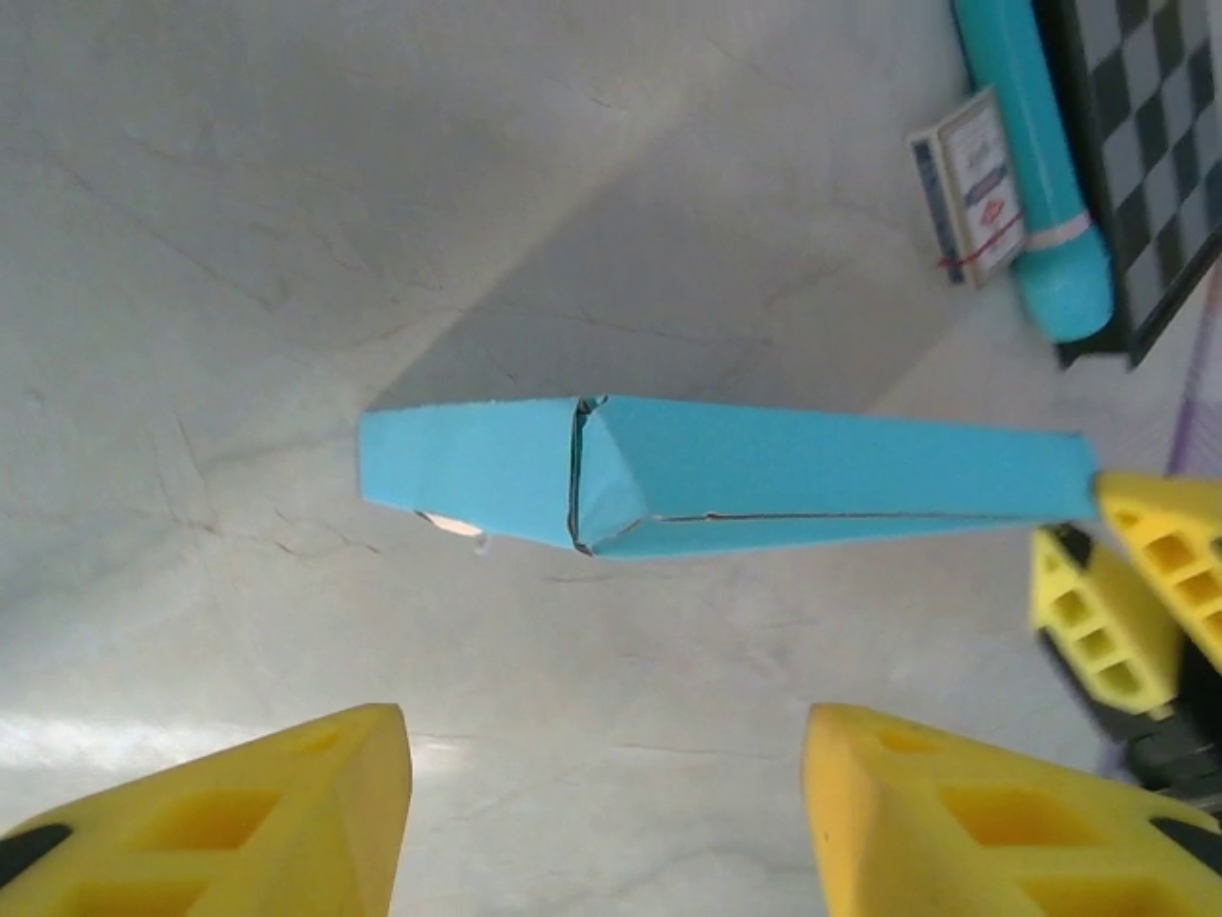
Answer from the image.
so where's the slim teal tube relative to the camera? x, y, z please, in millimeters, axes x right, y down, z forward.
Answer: (261, -107, 420)
